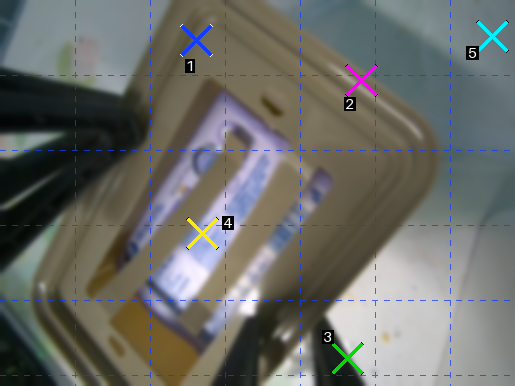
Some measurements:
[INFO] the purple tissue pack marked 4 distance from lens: 12 centimeters
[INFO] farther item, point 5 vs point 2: point 5
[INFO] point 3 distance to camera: 6 centimeters
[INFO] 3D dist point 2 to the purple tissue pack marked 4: 10 centimeters
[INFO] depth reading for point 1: 11 centimeters
